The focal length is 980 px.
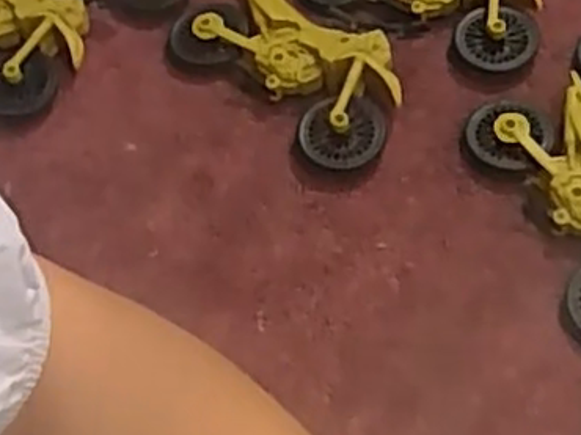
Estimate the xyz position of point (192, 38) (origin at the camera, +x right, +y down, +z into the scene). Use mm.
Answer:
(-45, -82, 445)

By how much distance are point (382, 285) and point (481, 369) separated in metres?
0.05

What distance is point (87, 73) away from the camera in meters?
0.45

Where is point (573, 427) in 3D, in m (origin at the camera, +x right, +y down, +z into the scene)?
(0.100, 0.074, 0.356)

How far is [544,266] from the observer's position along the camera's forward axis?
0.39 meters

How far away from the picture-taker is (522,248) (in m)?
0.40

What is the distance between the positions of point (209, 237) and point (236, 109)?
0.215 ft

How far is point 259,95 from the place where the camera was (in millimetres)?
437

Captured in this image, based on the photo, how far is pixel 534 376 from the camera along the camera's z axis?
366 millimetres

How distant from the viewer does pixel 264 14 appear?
0.44m

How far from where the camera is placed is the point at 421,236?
1.311ft

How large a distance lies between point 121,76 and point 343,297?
0.495 feet

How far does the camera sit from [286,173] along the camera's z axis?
0.42m

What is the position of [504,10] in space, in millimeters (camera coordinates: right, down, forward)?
(98, -95, 442)

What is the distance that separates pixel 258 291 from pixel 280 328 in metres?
0.02

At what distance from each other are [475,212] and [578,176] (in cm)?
4.3

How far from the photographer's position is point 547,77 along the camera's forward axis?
433mm
